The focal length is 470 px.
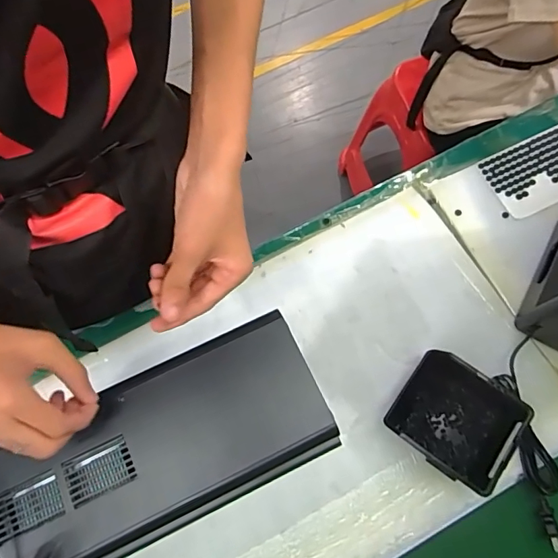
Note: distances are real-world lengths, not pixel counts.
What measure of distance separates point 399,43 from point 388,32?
0.097 meters

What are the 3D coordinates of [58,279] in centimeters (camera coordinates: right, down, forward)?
(-16.9, 0.0, 35.9)

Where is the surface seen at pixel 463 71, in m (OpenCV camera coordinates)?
(0.340, -0.384, 0.868)

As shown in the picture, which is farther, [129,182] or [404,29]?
[404,29]

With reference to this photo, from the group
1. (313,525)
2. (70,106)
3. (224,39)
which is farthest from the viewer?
(313,525)

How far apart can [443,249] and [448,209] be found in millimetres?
67

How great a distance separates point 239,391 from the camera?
457mm

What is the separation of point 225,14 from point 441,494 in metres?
0.573

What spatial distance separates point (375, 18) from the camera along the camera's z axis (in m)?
1.797

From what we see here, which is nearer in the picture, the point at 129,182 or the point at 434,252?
the point at 129,182

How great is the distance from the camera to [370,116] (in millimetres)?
1258

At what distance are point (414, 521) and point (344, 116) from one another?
5.029 ft

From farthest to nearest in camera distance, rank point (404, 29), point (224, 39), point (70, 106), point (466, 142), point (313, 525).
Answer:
point (404, 29) > point (466, 142) > point (313, 525) > point (224, 39) > point (70, 106)

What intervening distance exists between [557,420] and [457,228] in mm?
286

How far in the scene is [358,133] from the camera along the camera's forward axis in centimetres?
134.7

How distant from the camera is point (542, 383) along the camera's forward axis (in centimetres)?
62.8

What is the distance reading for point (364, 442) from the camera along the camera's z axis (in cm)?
61.5

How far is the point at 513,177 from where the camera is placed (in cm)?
73.2

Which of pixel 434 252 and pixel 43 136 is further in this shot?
pixel 434 252

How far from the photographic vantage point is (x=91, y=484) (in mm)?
422

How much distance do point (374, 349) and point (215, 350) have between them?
27.2 cm

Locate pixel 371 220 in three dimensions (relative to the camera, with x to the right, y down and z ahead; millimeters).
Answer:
(138, -88, 702)

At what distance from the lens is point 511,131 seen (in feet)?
2.491
